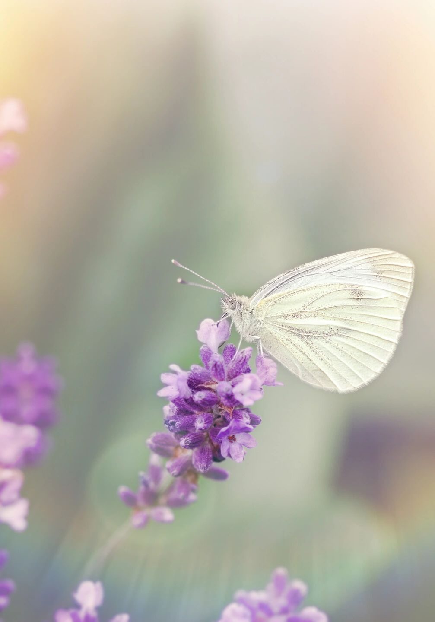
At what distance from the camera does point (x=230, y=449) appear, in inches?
2.5 in
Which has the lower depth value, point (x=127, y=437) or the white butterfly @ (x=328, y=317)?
the white butterfly @ (x=328, y=317)
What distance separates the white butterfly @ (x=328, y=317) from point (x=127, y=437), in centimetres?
5.8 cm
